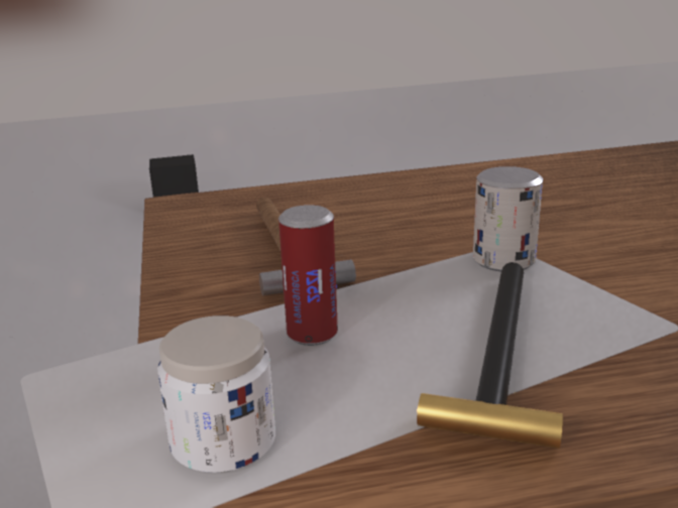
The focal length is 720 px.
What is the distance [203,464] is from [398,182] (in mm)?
736

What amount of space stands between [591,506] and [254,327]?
27.7cm

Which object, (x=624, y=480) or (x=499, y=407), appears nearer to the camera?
(x=624, y=480)

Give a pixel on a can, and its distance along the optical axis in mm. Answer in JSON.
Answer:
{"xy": [309, 274], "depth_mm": 685}

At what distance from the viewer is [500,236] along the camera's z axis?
845 mm

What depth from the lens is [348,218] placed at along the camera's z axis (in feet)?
3.444

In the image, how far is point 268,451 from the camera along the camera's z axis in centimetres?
57.3

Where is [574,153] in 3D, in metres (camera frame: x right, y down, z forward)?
(0.420, -0.179, 1.308)

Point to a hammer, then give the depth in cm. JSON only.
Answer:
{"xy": [495, 384], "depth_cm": 60.7}

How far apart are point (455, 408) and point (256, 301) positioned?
0.308 m

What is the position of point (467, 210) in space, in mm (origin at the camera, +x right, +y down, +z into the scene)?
(188, -64, 1064)

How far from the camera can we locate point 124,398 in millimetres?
643

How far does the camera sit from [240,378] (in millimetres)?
524

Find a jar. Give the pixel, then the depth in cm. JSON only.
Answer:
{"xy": [217, 393], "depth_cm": 51.5}

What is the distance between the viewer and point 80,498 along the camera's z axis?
1.727 feet

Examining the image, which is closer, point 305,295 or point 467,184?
point 305,295

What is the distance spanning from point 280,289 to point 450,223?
31.0cm

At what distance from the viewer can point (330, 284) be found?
2.299ft

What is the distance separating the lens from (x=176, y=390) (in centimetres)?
52.0

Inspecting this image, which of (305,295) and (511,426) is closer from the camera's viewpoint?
(511,426)
